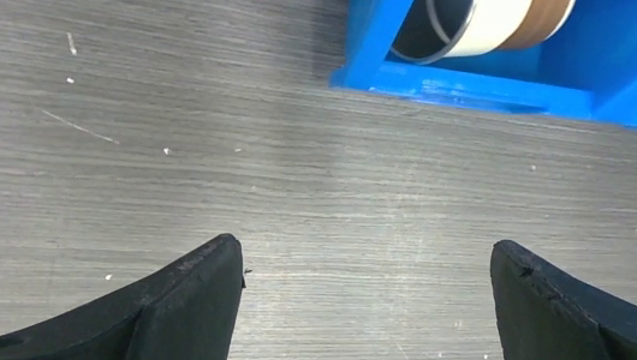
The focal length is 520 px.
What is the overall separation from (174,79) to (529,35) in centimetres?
18.3

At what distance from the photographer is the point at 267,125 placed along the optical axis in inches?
11.48

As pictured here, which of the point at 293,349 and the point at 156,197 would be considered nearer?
the point at 156,197

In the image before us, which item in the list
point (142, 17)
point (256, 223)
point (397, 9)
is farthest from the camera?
point (256, 223)

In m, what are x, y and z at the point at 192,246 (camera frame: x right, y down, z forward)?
(-0.068, 0.037, 0.292)

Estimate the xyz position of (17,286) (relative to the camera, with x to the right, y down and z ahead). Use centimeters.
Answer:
(-15.1, 5.4, 27.6)

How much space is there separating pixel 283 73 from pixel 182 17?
58mm

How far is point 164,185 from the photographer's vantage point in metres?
0.285

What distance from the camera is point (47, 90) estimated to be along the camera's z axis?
26.9 centimetres

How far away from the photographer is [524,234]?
0.333 meters

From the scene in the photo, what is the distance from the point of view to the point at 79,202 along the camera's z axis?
27.7 centimetres

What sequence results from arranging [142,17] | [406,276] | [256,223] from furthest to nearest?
1. [406,276]
2. [256,223]
3. [142,17]

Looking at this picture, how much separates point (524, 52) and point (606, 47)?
0.185 feet

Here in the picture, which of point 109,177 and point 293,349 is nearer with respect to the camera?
point 109,177

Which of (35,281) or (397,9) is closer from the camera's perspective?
(397,9)

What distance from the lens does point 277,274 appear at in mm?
302

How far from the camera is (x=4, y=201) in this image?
0.271 m

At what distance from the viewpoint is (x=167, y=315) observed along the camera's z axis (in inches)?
3.90

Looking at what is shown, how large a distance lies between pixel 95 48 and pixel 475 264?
0.250 meters

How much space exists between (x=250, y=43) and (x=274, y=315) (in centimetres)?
15.4

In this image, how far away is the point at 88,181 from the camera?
277 millimetres

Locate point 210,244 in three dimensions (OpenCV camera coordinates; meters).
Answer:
(-0.028, 0.017, 0.139)

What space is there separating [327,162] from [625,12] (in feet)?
0.580
